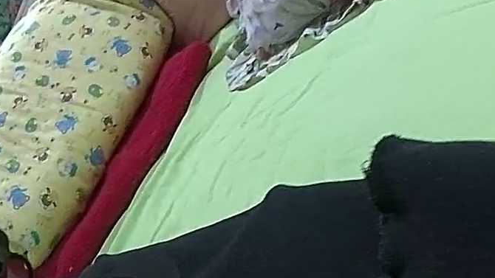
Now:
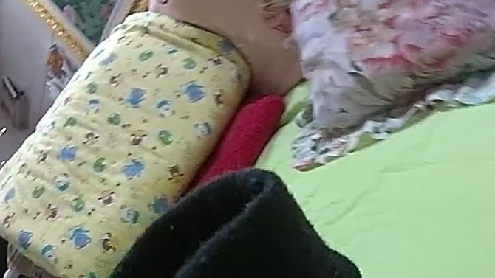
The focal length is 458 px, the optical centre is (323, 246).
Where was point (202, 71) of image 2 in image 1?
[126, 27]
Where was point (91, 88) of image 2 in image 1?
[16, 56]
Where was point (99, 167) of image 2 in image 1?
[31, 127]
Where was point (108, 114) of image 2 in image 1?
[35, 77]
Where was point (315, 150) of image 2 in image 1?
[252, 71]
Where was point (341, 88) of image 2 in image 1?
[276, 3]
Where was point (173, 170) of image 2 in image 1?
[106, 121]
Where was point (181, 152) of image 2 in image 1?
[113, 102]
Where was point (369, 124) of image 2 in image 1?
[306, 32]
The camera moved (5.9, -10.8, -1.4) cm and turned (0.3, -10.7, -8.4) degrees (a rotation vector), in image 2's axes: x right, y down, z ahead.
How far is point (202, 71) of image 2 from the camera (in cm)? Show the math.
In image 1: (126, 27)
Lens distortion: too large to triangulate
Estimated depth: about 74.5 cm
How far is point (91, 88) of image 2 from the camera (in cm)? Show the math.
In image 1: (16, 56)
Lens distortion: too large to triangulate
Estimated depth: about 71.9 cm
